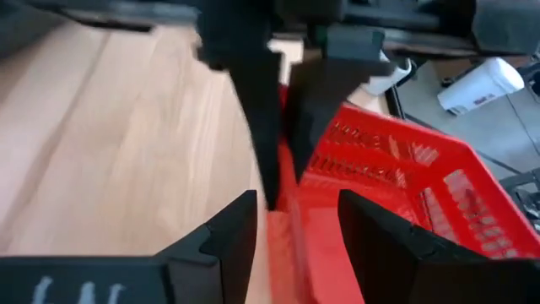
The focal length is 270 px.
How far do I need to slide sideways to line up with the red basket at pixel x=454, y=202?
5.8 inches right

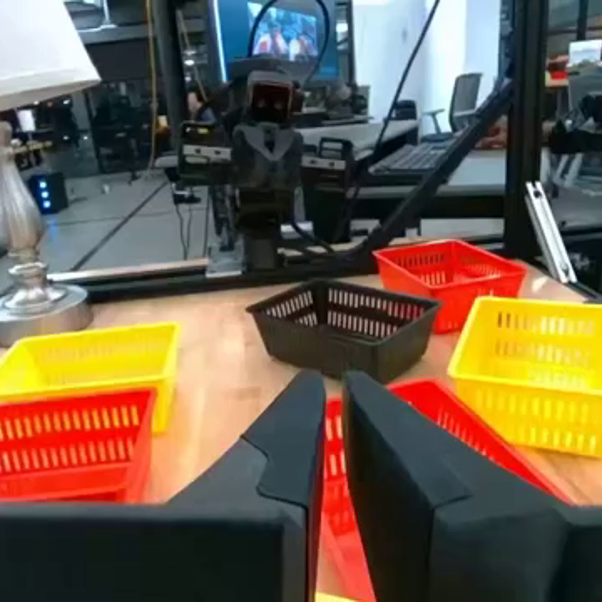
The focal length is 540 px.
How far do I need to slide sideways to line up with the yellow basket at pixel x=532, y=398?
6.0 inches right

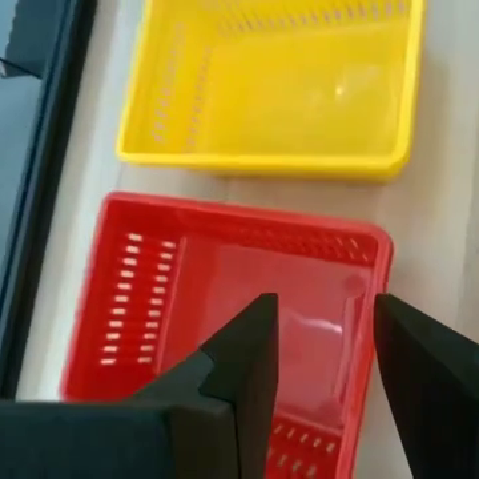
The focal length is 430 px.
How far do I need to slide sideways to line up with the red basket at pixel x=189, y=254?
2.7 inches left

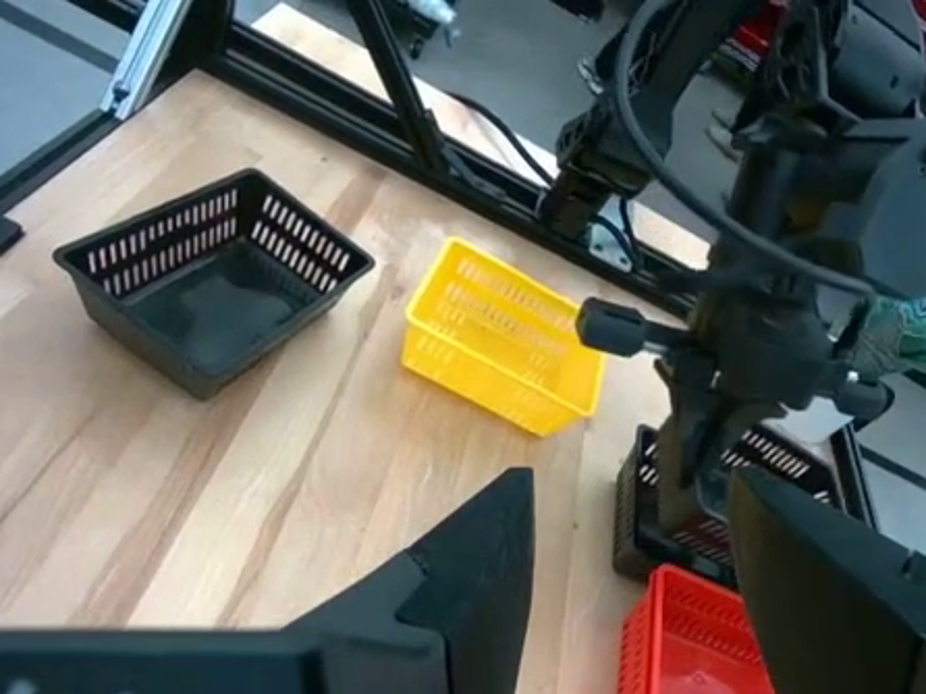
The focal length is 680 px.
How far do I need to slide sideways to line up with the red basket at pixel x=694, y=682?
3.0 inches right

